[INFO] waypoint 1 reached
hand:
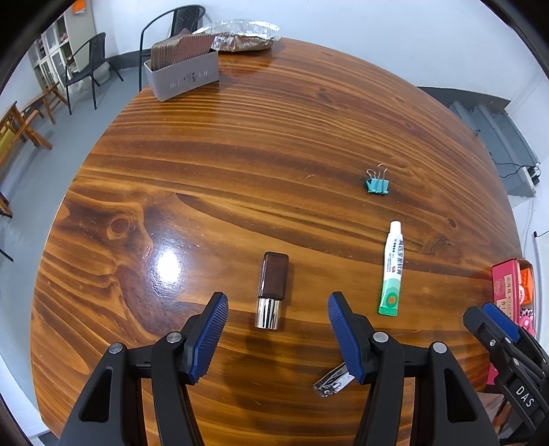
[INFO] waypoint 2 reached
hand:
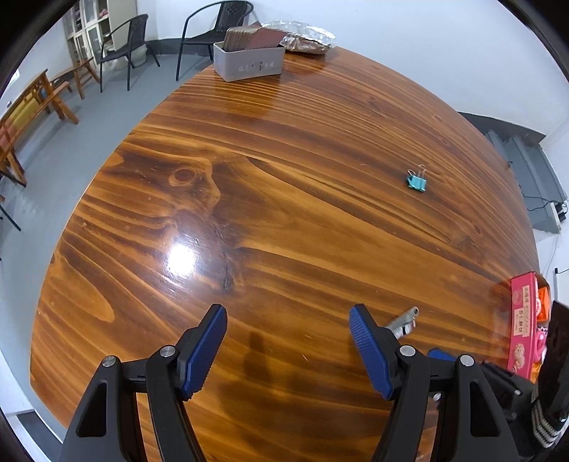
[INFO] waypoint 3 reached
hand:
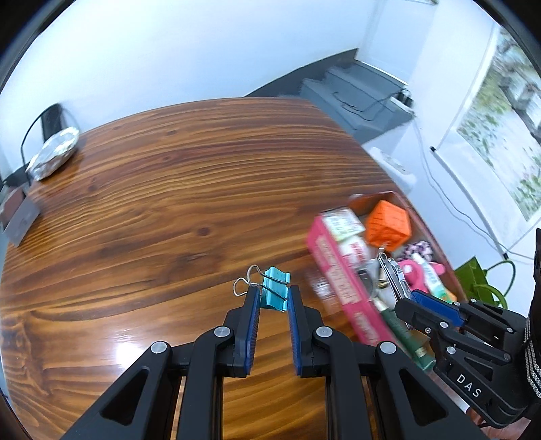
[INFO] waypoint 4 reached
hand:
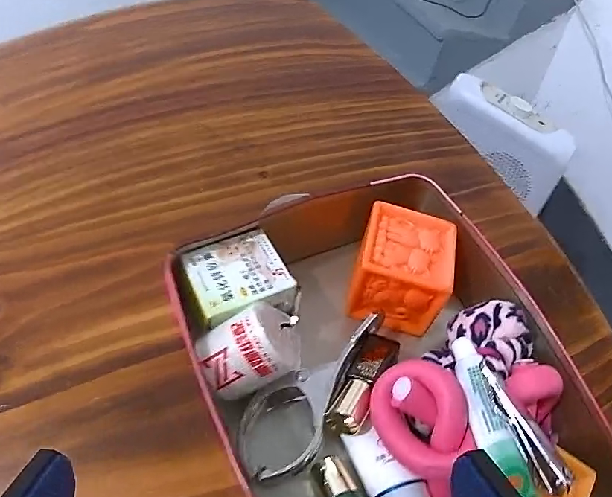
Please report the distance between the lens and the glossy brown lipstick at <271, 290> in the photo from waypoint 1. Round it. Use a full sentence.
The range from the camera to the glossy brown lipstick at <271, 290> in the photo from waypoint 1 is 15 centimeters.
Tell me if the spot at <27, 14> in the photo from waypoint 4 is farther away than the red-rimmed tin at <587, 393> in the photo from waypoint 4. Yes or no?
Yes.
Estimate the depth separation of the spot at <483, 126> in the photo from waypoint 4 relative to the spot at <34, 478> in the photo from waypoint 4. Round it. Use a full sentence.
The range offset of the spot at <483, 126> in the photo from waypoint 4 beyond the spot at <34, 478> in the photo from waypoint 4 is 62 centimeters.
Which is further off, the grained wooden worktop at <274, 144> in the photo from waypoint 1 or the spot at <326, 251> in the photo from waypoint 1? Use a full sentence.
Of the two, the grained wooden worktop at <274, 144> in the photo from waypoint 1 and the spot at <326, 251> in the photo from waypoint 1, the farther is the grained wooden worktop at <274, 144> in the photo from waypoint 1.
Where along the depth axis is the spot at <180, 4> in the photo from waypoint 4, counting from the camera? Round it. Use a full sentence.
Seen from the camera, the spot at <180, 4> in the photo from waypoint 4 lies at a depth of 61 centimeters.
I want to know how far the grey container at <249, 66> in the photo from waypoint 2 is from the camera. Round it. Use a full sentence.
From the lens, the grey container at <249, 66> in the photo from waypoint 2 is about 26 centimeters away.
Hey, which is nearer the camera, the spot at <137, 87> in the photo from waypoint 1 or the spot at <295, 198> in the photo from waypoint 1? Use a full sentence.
Between the spot at <137, 87> in the photo from waypoint 1 and the spot at <295, 198> in the photo from waypoint 1, the one that comes first in depth is the spot at <295, 198> in the photo from waypoint 1.
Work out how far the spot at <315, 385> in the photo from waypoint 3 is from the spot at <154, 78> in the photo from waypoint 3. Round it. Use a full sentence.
The estimated distance from the spot at <154, 78> in the photo from waypoint 3 to the spot at <315, 385> in the photo from waypoint 3 is 197 centimeters.
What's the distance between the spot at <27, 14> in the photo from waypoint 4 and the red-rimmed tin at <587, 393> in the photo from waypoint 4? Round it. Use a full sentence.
The actual distance between the spot at <27, 14> in the photo from waypoint 4 and the red-rimmed tin at <587, 393> in the photo from waypoint 4 is close to 198 centimeters.
